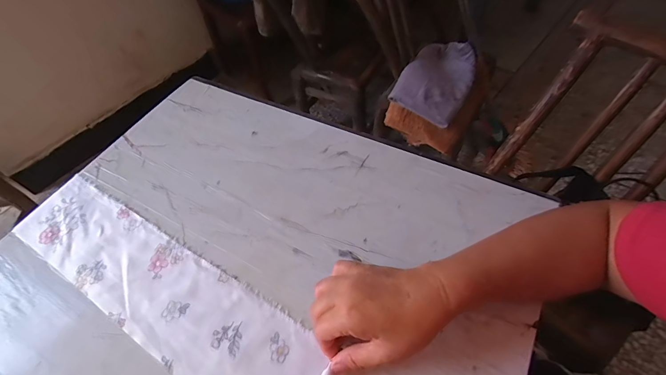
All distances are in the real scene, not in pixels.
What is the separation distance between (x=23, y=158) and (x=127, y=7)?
67.2 cm

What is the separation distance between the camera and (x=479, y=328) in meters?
0.34

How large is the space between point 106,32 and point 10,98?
391mm

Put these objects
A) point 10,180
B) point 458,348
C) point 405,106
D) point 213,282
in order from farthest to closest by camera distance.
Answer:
point 10,180, point 405,106, point 213,282, point 458,348

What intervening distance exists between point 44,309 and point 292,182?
12.41 inches

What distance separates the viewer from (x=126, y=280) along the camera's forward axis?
39.1cm

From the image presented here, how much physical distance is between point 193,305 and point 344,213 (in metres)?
0.20

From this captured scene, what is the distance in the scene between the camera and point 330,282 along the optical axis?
33.6 centimetres

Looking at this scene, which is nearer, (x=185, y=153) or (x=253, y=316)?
(x=253, y=316)

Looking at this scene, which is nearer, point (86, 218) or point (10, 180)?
point (86, 218)

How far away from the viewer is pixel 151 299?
0.37m

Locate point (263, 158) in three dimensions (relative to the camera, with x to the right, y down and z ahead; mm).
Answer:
(-100, -41, 484)

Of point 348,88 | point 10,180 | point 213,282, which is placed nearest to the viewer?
point 213,282

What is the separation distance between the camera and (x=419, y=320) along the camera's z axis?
0.28m

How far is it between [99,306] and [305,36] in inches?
37.42

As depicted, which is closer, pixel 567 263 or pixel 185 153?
pixel 567 263

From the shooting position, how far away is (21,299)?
38.5 cm

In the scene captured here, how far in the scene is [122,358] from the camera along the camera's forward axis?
34.2 cm

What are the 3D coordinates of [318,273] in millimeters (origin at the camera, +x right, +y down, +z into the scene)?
(-16, 97, 383)

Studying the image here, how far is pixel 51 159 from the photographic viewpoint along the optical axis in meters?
1.29

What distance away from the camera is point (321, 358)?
1.044 feet

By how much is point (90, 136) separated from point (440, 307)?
1.54 meters

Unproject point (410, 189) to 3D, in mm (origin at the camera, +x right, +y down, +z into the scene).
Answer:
(100, 3, 437)
